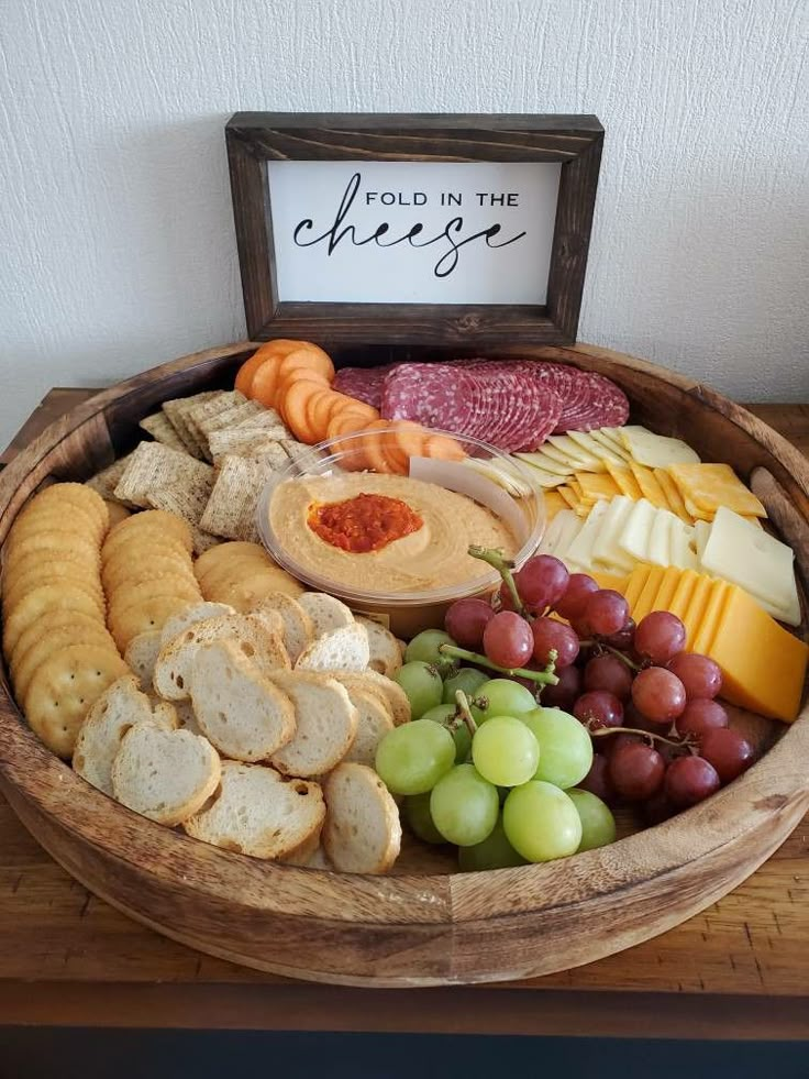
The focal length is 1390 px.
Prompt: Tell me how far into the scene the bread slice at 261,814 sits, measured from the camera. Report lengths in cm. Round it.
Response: Looks like 47 cm.

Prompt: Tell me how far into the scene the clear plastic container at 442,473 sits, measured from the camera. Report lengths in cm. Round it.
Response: Looks like 63 cm.

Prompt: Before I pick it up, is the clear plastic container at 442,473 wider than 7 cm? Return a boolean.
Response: true

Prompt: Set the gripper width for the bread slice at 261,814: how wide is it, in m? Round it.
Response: 0.03 m, roughly.

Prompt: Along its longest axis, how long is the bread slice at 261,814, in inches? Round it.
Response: Best guess, 2 in.

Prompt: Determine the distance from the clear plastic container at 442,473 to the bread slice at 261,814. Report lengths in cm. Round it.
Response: They're about 21 cm apart.

